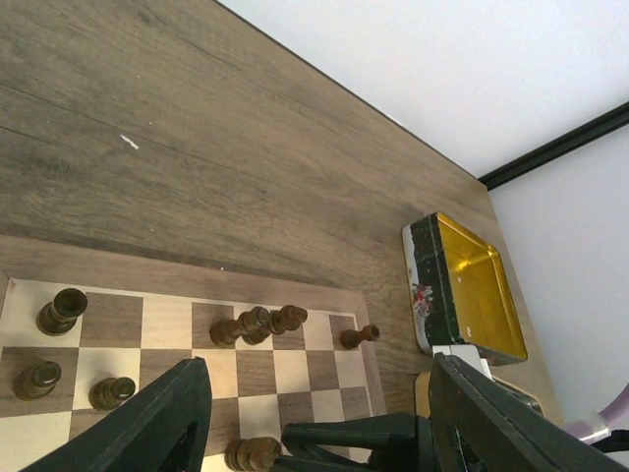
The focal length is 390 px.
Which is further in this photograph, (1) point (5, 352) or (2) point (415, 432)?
(2) point (415, 432)

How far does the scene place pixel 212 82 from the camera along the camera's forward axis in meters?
0.38

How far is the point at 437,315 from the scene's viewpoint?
0.43 meters

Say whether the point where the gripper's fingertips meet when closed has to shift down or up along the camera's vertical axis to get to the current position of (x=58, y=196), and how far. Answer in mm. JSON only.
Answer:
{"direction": "up", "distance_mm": 62}

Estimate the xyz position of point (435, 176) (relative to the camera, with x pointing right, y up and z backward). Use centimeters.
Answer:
(20.7, 11.1, -67.9)

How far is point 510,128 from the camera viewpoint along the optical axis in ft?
2.44

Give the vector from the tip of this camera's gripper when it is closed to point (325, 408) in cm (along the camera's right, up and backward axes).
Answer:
(0.5, -9.1, -19.0)

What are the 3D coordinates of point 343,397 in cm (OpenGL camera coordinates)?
(2.0, -12.4, -30.1)

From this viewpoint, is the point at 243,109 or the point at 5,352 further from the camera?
the point at 243,109

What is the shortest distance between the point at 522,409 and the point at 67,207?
10.49 inches

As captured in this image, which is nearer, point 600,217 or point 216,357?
point 216,357

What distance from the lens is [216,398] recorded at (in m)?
0.23

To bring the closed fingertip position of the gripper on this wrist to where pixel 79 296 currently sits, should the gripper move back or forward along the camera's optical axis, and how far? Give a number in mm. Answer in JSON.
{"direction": "forward", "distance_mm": 80}

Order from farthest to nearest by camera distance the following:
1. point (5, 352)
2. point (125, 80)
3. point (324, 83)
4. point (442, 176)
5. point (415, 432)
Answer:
point (442, 176), point (324, 83), point (125, 80), point (415, 432), point (5, 352)

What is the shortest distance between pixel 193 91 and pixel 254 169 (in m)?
0.09

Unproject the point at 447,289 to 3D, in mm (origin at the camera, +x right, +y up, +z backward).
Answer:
(145, -57, -433)

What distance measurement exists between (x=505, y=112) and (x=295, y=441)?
690 millimetres

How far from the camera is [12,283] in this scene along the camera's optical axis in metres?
0.19

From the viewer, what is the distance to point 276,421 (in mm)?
254

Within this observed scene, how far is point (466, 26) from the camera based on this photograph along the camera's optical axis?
53.6 centimetres

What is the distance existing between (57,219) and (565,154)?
88.9 cm

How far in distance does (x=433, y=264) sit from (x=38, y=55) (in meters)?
0.42

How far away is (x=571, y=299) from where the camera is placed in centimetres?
72.3

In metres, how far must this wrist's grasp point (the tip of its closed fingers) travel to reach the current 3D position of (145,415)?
0.04

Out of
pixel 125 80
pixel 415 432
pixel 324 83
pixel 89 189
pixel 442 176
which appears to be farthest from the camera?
pixel 442 176

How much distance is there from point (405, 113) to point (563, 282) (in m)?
0.45

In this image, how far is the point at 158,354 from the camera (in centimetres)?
22.0
